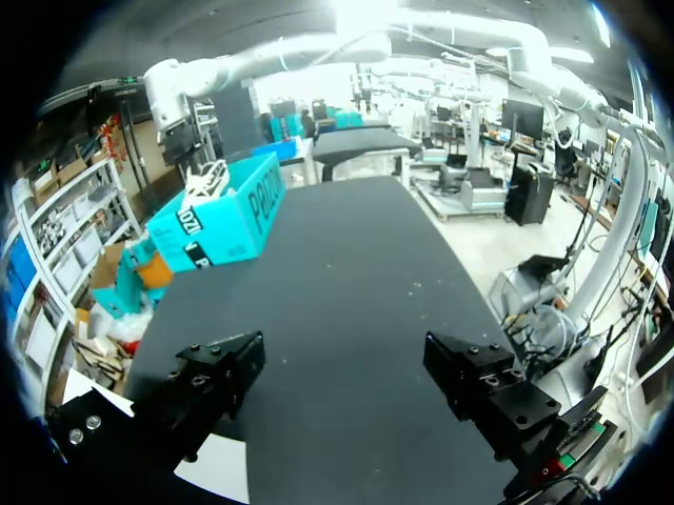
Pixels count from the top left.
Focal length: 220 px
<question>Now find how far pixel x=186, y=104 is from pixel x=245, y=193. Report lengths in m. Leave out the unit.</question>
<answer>0.333</answer>
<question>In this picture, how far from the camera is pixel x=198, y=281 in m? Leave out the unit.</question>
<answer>0.437</answer>
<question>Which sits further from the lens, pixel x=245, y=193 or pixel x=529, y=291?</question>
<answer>pixel x=529, y=291</answer>
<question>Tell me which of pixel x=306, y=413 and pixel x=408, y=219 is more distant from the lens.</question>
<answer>pixel x=408, y=219</answer>
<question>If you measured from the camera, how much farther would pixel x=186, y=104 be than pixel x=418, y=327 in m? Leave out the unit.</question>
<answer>0.066</answer>
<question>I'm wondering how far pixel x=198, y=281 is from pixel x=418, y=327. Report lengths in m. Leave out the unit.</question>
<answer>0.468</answer>
